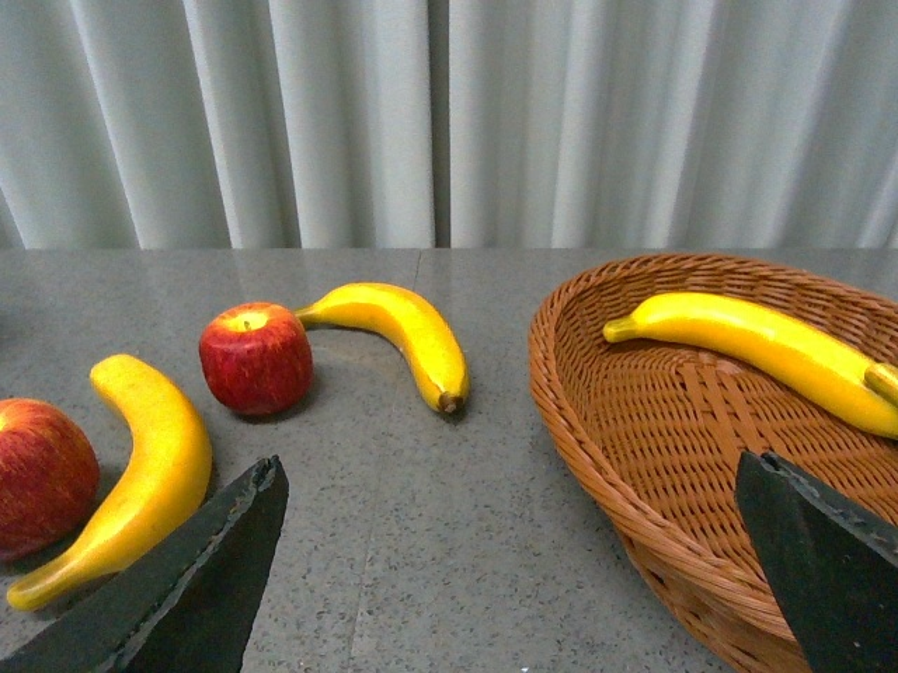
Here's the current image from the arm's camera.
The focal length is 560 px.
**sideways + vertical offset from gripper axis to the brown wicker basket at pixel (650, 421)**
right: 114 mm; down: 142 mm

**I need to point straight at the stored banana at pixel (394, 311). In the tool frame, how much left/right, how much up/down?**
left: 51 mm; down: 122 mm

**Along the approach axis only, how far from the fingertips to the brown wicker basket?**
196 mm

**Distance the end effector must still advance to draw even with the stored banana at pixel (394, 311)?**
303 mm

